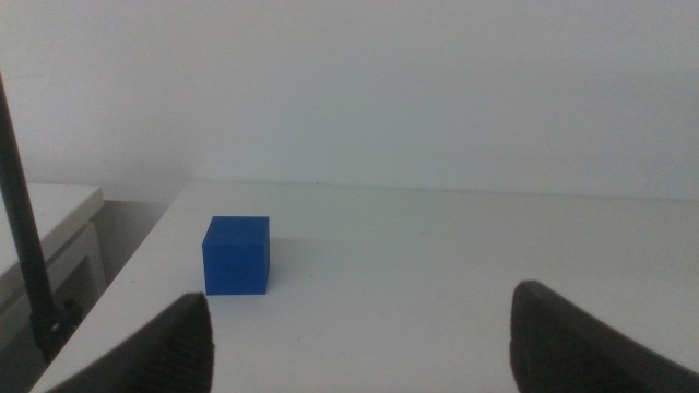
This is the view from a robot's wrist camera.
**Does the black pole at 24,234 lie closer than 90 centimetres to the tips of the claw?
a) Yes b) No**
a)

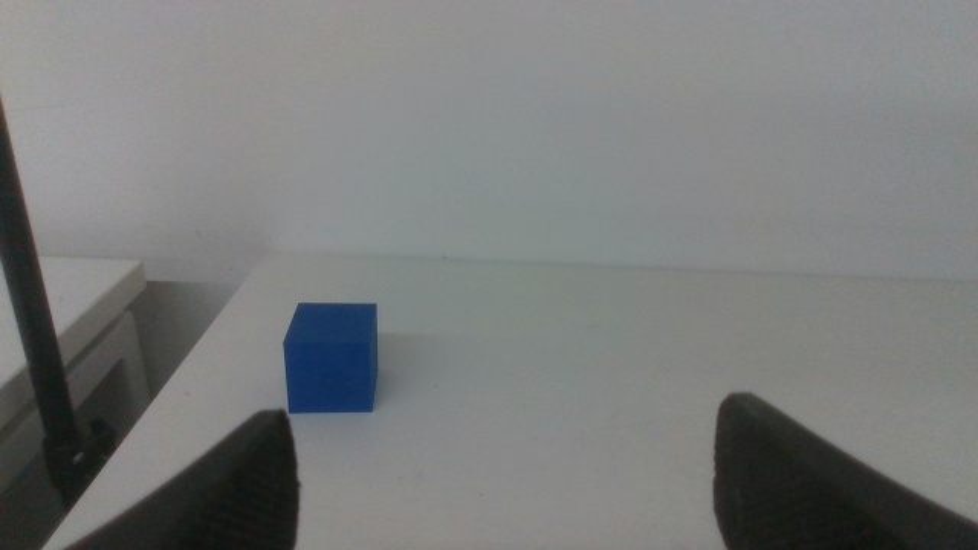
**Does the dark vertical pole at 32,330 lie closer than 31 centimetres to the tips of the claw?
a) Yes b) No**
b)

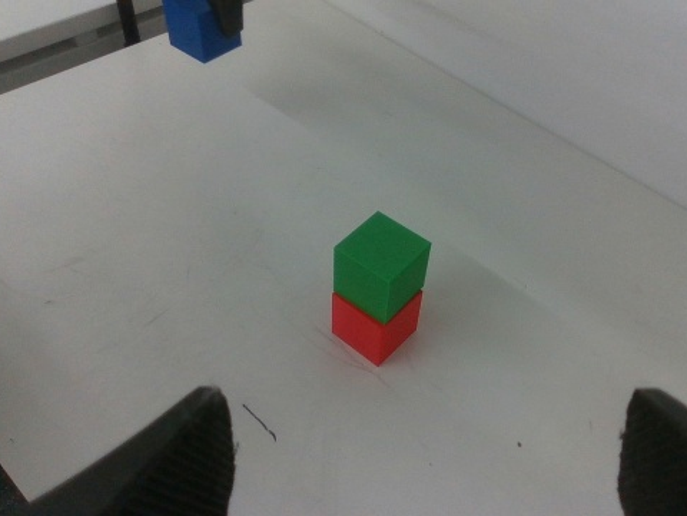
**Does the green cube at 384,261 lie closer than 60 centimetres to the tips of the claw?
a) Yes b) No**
a)

